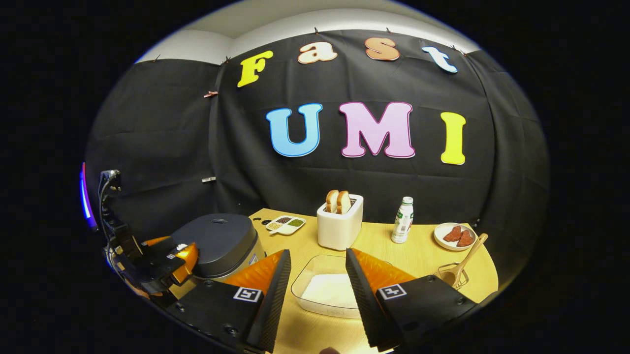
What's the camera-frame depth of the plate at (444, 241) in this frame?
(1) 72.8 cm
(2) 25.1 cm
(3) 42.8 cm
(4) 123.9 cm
(3) 42.8 cm
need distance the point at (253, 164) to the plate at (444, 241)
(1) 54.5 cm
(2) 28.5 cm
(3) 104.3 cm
(3) 104.3 cm
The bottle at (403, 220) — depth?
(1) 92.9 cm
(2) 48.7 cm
(2) 48.7 cm
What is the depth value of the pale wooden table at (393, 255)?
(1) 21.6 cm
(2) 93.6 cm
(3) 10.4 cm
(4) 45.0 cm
(4) 45.0 cm
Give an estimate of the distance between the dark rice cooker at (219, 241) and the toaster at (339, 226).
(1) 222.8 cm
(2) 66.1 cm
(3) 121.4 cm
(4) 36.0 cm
(4) 36.0 cm
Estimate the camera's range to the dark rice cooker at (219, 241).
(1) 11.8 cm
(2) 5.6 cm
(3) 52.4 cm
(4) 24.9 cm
(4) 24.9 cm
